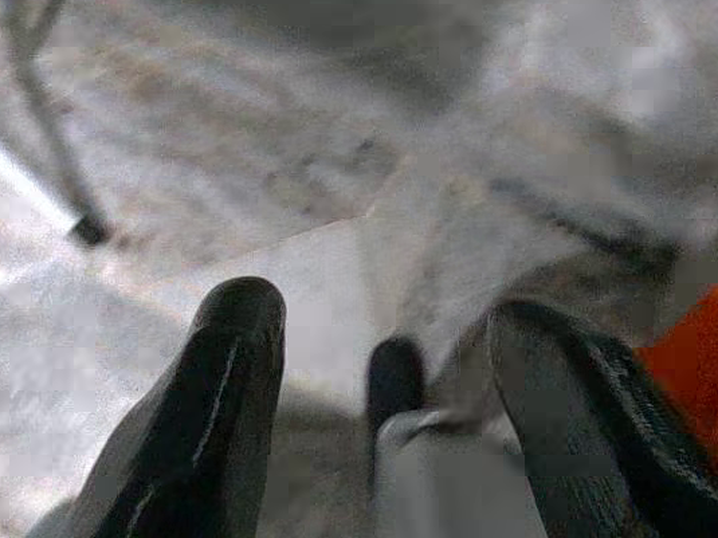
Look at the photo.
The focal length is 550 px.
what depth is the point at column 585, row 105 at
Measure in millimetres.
679 mm

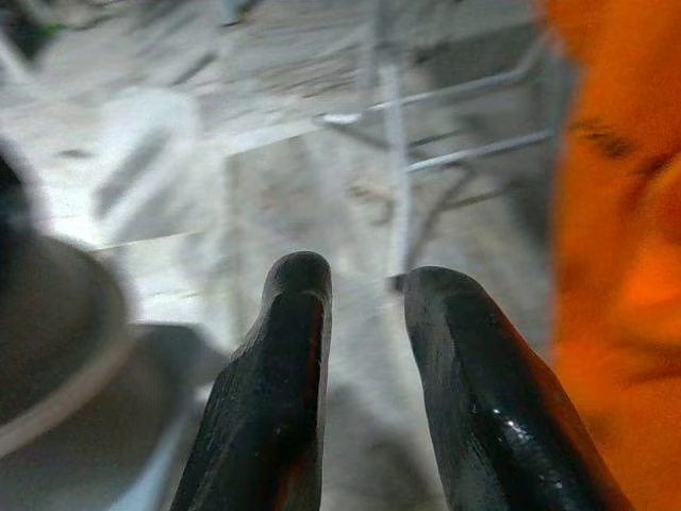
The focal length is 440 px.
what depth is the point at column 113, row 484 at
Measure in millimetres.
463 mm

